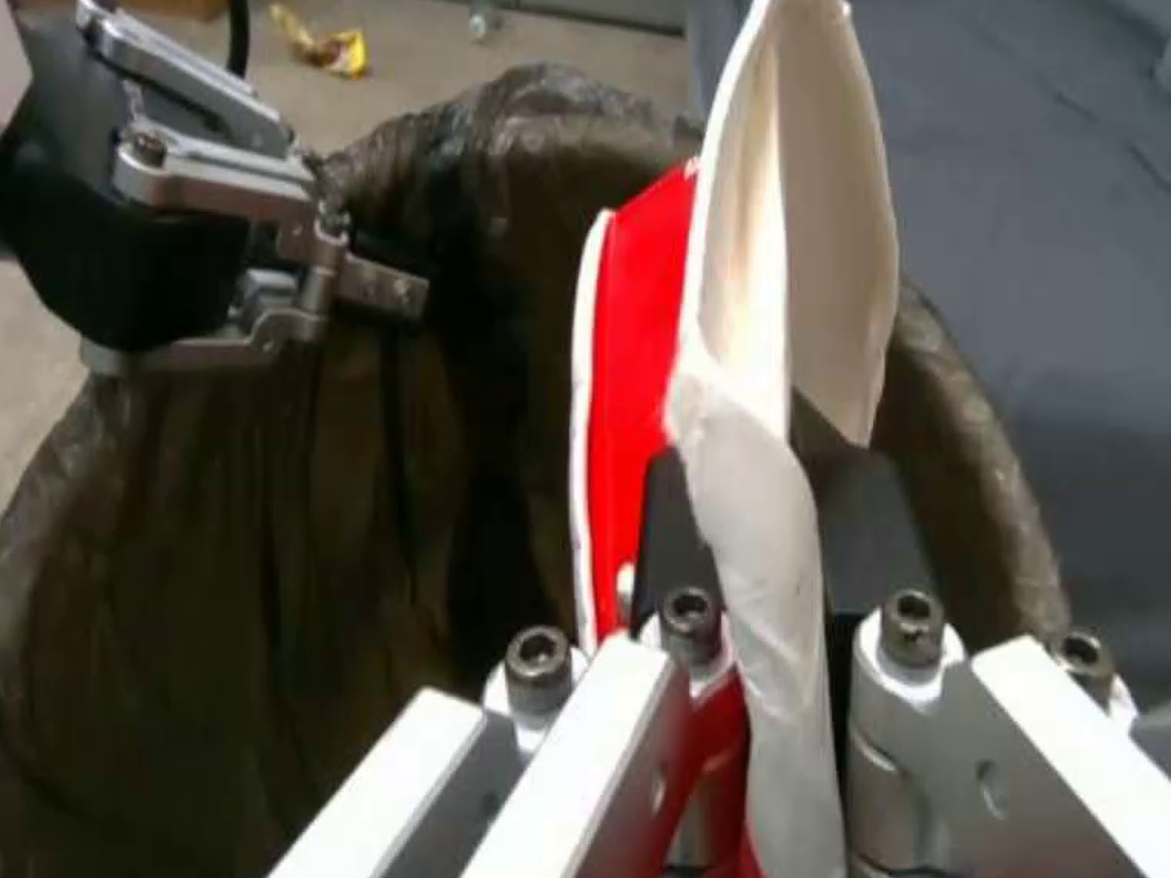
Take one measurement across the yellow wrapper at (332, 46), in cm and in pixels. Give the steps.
Actual span ≈ 17.1 cm
Endpoints: (280, 30), (367, 58)
Apparent span = √((367 − 280)² + (58 − 30)²) = 91 px
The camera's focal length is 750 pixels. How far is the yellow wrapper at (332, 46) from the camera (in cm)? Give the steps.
Depth = focal length × actual span / apparent span = 750 × 17.1 / 91 = 140.9 cm
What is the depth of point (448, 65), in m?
1.385
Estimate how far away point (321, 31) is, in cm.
140.3
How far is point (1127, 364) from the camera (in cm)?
45.8
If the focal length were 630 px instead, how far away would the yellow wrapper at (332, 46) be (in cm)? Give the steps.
Depth = focal length × actual span / apparent span = 630 × 17.1 / 91 = 118.4 cm
